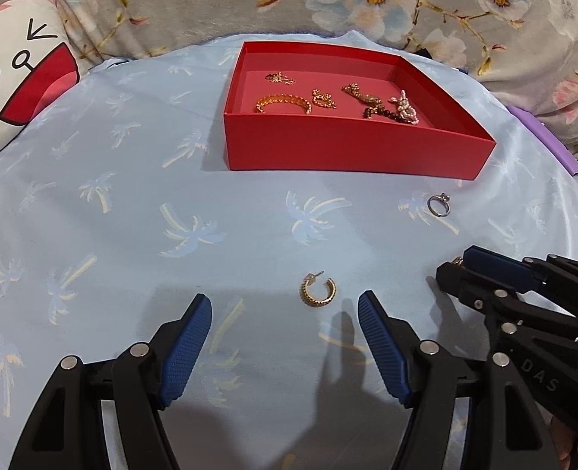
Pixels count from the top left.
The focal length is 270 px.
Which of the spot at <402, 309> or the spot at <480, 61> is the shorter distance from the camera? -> the spot at <402, 309>
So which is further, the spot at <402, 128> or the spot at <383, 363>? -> the spot at <402, 128>
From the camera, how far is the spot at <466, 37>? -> 36.4 centimetres
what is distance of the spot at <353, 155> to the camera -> 19.1 centimetres
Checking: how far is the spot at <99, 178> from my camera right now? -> 18.3 centimetres
